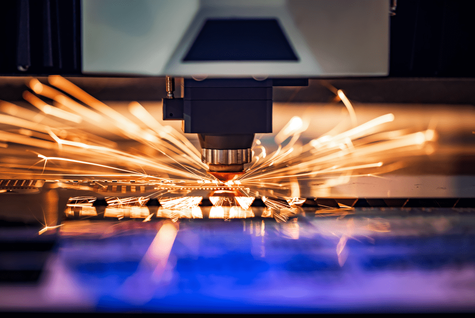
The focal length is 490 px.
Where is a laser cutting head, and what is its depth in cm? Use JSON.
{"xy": [225, 117], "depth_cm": 39.5}
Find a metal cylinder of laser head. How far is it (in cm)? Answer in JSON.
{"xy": [226, 156], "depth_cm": 42.4}
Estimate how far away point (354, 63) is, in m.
0.355
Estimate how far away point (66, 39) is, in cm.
55.8
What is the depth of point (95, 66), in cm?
35.5
